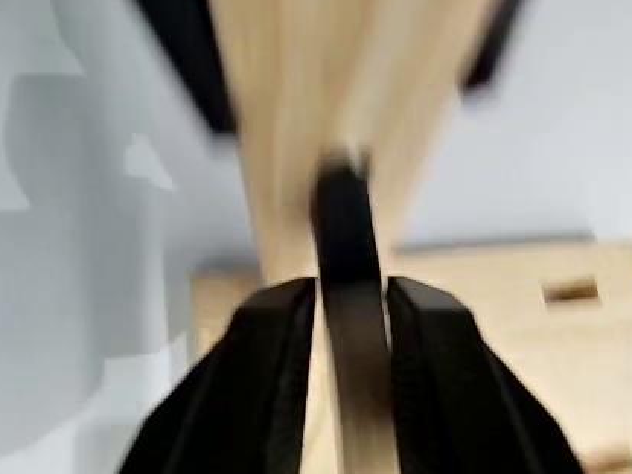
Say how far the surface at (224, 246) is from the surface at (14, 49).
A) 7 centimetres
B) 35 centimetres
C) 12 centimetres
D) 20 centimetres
C) 12 centimetres
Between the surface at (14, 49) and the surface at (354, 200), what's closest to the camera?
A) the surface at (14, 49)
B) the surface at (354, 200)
B) the surface at (354, 200)
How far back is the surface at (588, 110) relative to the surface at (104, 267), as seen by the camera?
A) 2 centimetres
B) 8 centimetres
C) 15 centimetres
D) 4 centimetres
B) 8 centimetres
